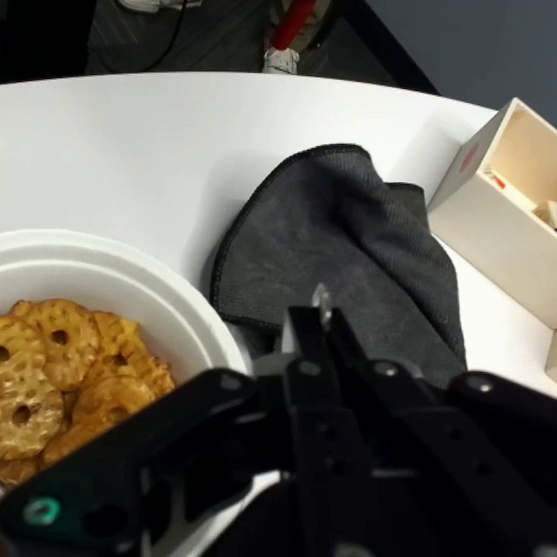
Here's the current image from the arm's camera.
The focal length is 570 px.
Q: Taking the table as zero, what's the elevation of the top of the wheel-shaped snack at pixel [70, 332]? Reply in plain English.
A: The top of the wheel-shaped snack at pixel [70, 332] is 40 millimeters above the table.
